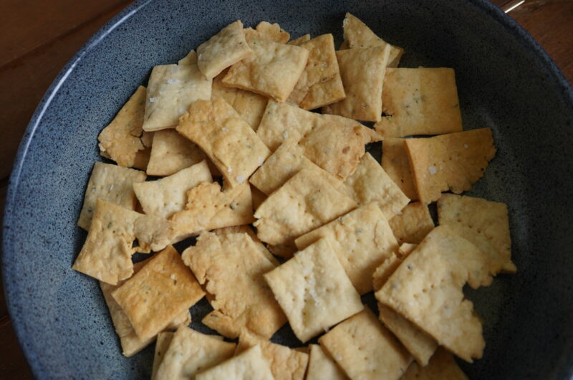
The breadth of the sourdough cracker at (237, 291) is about 1.6 in.
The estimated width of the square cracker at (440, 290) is 1.9 in.
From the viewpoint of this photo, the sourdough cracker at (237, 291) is 13.4 in away.
